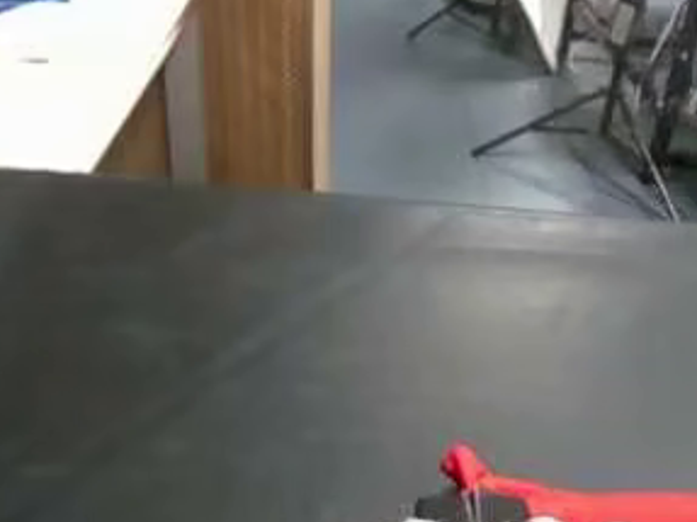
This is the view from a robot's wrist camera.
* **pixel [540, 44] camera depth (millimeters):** 2893
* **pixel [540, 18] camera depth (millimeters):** 2888
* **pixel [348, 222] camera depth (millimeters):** 417
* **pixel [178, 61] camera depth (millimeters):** 958
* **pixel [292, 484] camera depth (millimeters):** 272
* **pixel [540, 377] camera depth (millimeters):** 323
